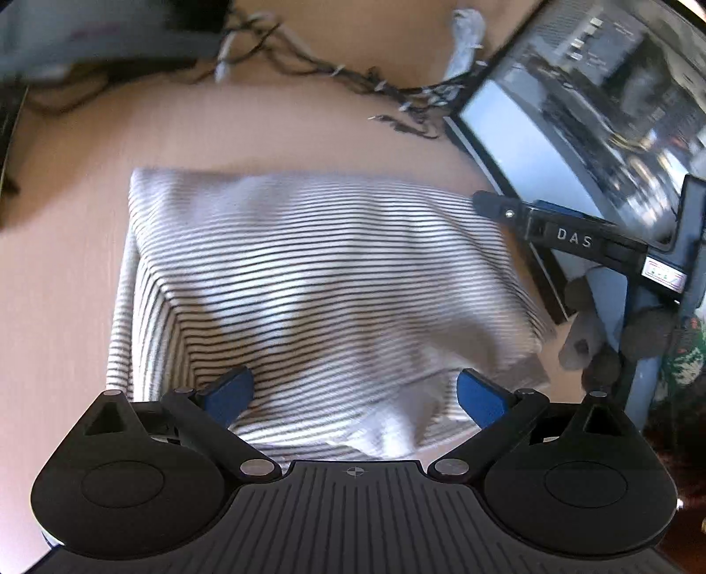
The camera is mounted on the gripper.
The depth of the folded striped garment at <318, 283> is 16.1 cm.
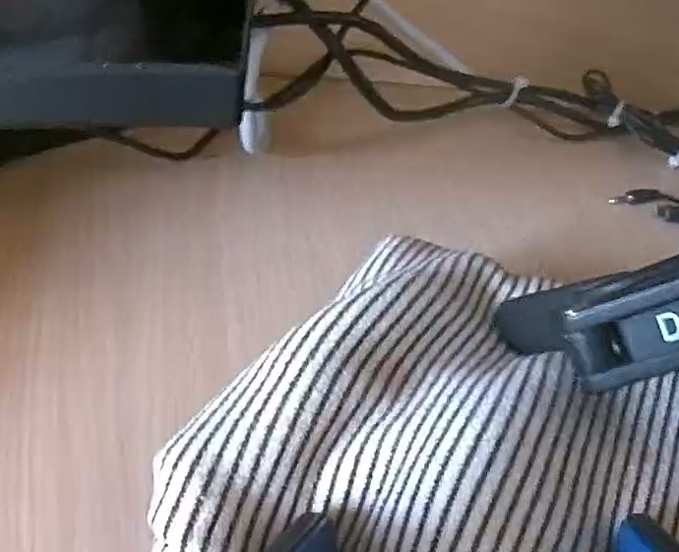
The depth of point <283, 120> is 38.8 cm.
